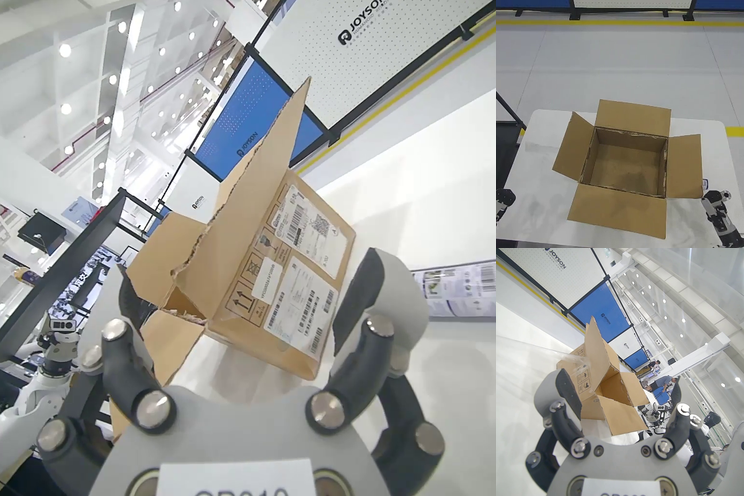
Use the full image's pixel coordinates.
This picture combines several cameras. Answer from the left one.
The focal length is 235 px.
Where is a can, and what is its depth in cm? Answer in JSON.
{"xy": [468, 286], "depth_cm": 17.3}
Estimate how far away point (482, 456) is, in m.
0.139
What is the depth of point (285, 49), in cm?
191.6
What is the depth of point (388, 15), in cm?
152.0
